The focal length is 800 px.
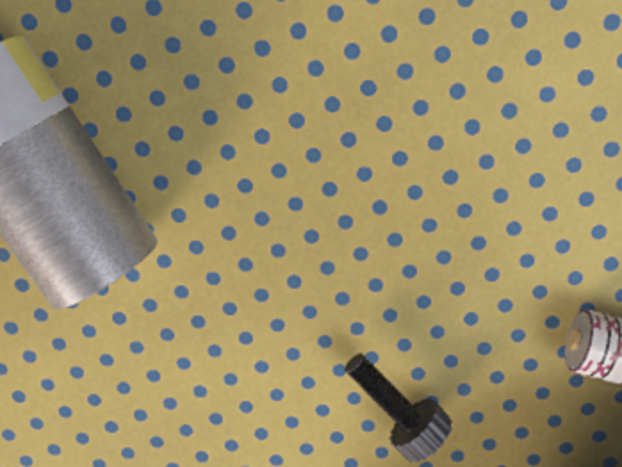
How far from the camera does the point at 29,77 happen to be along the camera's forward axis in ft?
0.507

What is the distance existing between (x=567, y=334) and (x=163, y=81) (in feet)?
0.354

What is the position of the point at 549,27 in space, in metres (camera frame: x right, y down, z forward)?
(0.049, -0.042, 0.163)

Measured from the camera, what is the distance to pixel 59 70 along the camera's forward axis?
0.171m

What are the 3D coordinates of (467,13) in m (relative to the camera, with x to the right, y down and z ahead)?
(0.032, -0.045, 0.163)

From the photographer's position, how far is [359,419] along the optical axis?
7.71 inches

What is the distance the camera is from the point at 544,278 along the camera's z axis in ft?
0.594

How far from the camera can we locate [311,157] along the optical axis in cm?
17.5

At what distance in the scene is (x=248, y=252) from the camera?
0.599ft

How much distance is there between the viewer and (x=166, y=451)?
7.95 inches

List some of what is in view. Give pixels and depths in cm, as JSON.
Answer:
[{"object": "bolt", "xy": [410, 419], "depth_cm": 18.4}]

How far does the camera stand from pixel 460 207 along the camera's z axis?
6.94 inches
